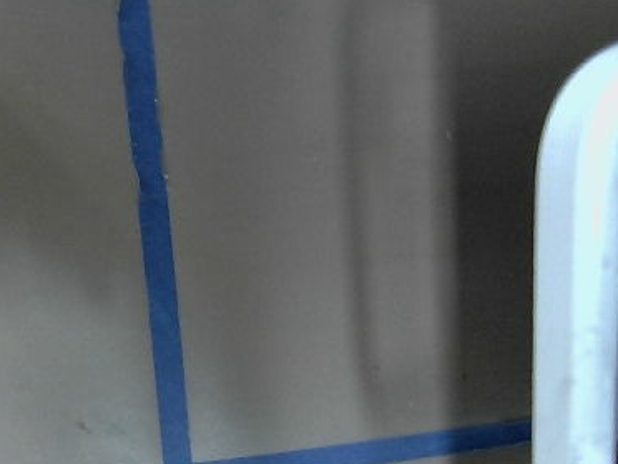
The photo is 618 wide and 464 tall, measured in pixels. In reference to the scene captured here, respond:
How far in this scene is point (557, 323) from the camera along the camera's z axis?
0.143m

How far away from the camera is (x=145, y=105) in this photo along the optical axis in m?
0.243

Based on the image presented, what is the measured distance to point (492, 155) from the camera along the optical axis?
27.6 centimetres

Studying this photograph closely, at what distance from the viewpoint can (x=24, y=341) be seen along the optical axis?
25.0 centimetres

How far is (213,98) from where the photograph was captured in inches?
9.78

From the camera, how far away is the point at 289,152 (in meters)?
0.258

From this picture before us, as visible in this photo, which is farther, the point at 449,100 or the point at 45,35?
the point at 449,100

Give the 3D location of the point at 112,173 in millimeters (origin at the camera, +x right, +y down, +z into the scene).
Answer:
(-63, -19, 245)

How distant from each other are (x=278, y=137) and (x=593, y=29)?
0.115m

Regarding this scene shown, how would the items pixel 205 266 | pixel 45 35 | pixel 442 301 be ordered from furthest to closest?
pixel 442 301 → pixel 205 266 → pixel 45 35

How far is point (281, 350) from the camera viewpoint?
0.273m

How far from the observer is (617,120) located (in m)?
0.141

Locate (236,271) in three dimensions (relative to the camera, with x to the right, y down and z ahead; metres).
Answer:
(-0.025, 0.014, 0.263)

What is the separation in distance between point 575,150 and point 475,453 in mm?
187

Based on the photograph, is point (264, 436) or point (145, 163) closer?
point (145, 163)

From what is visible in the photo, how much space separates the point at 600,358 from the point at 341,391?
154mm

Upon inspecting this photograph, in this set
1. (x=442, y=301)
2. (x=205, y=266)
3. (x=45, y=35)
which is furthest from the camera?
(x=442, y=301)

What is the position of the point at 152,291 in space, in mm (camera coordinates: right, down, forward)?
(-53, 20, 257)

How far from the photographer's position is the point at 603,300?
5.45 inches

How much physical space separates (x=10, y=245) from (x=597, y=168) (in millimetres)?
178

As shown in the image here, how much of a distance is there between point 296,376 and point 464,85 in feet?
0.381

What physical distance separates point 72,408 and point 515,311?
0.535 feet

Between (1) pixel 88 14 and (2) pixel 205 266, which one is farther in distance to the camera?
(2) pixel 205 266
